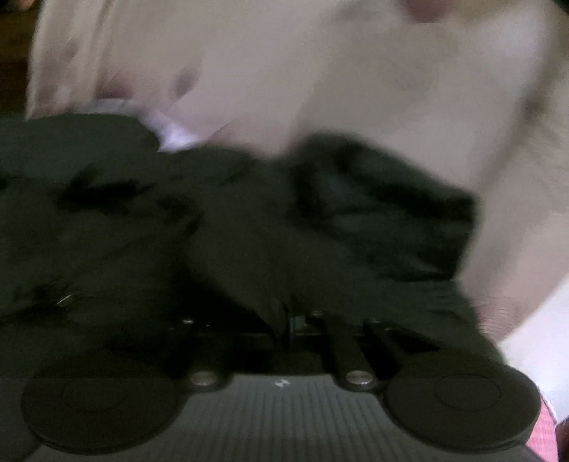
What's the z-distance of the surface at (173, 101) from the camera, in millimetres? About 450 millimetres.
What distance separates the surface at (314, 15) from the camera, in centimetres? Estimated at 29.6 centimetres.
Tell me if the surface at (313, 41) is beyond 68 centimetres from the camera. no
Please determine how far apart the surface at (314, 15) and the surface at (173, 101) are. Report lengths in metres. roughly 0.315 metres
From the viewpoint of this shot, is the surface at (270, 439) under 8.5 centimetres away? yes
